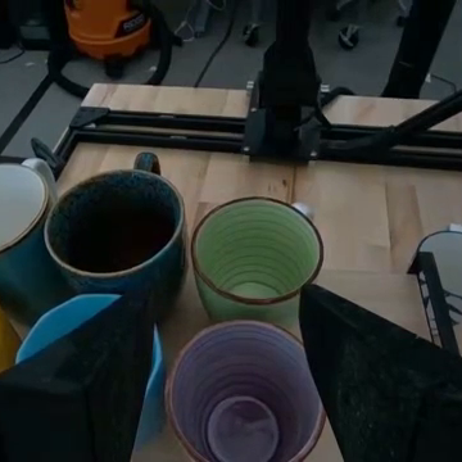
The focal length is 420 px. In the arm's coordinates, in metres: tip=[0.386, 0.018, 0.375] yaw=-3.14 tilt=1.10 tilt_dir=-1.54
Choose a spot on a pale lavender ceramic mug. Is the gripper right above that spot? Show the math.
Pale lavender ceramic mug: at (243, 404)
Where the gripper would land: below the image
Error right in the image ≈ 0.009 m
Error up in the image ≈ 0.050 m
Image right, in the arm's axes = (cos(yaw), sin(yaw)) = (cos(-3.14), sin(-3.14)) = (-1.000, -0.002)
Image up, in the arm's axes = (-sin(yaw), cos(yaw)) = (0.002, -1.000)
Move = error right × image right + error up × image up = 0.009 × (-1.000, -0.002) + 0.050 × (0.002, -1.000) = (-0.009, -0.050) m
New position = tip + move = (0.386, 0.018) + (-0.009, -0.050) = (0.377, -0.032) m
Distance to move = √((-0.009)² + (-0.050)²) = 0.051 m
Lined up (within 0.02 m)? 0.051 ≥ 0.02, so no
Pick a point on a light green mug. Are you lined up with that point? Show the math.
Light green mug: at (258, 252)
Where the gripper would land: below the image
Error right in the image ≈ 0.027 m
Error up in the image ≈ 0.153 m
Image right, in the arm's axes = (cos(yaw), sin(yaw)) = (cos(-3.14), sin(-3.14)) = (-1.000, -0.002)
Image up, in the arm's axes = (-sin(yaw), cos(yaw)) = (0.002, -1.000)
Move = error right × image right + error up × image up = 0.027 × (-1.000, -0.002) + 0.153 × (0.002, -1.000) = (-0.027, -0.153) m
New position = tip + move = (0.386, 0.018) + (-0.027, -0.153) = (0.359, -0.135) m
Distance to move = √((-0.027)² + (-0.153)²) = 0.155 m
Lined up (within 0.02 m)? 0.155 ≥ 0.02, so no
